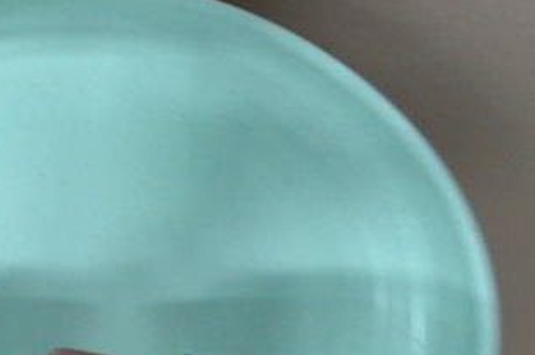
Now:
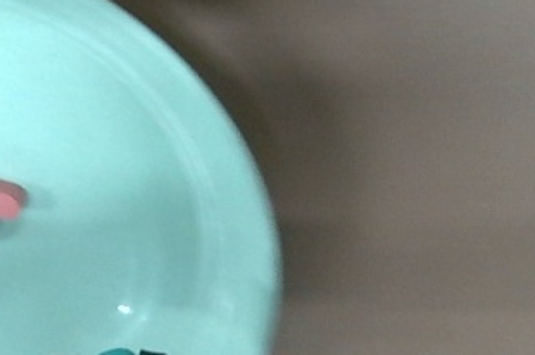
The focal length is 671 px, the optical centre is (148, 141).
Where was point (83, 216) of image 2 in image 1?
[241, 299]
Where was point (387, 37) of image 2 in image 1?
out of view
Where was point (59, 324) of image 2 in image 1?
out of view
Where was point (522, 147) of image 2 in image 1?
out of view
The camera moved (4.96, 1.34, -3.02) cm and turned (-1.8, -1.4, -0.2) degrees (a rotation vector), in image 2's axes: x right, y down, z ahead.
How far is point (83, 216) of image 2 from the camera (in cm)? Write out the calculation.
Same point in image 1: (241, 299)
Lens distortion: small
Without the rotation = (241, 299) rotated by (1.8, 1.4, 0.2) degrees = (257, 278)
Parallax in x = 257 - 83 = 174 px
Pixels from centre = 257 - 148 = 109 px
Depth = (focal length * move right - pixels from centre * move ahead) / parallax = (671 * 4.96 - 109 * (-3.02)) / 174 = (3328.16 - (-329.18)) / 174 = 3657.34 / 174 = 21.0 cm
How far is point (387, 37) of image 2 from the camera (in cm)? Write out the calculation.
Same point in image 1: out of view, so can't triangulate
Estimated depth ≈ 18.3 cm
